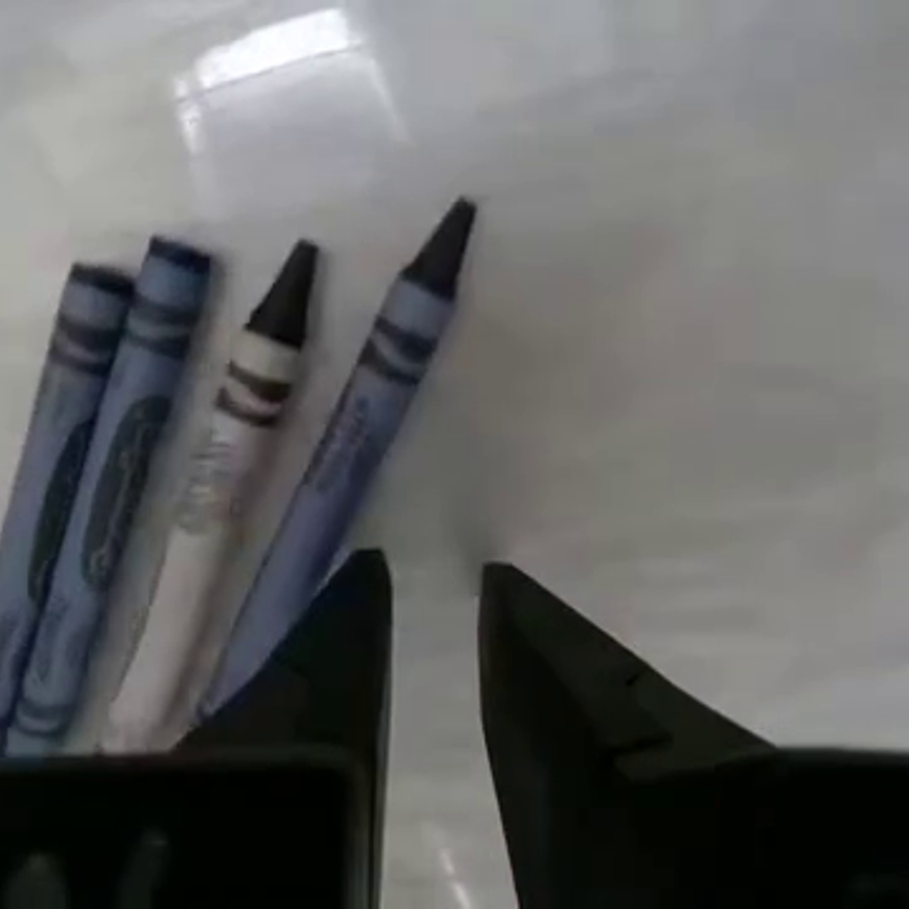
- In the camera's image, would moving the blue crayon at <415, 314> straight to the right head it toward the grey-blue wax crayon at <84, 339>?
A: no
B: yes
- A: no
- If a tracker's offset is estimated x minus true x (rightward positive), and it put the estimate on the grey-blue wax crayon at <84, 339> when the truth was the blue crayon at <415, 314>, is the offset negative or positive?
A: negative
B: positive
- A: negative
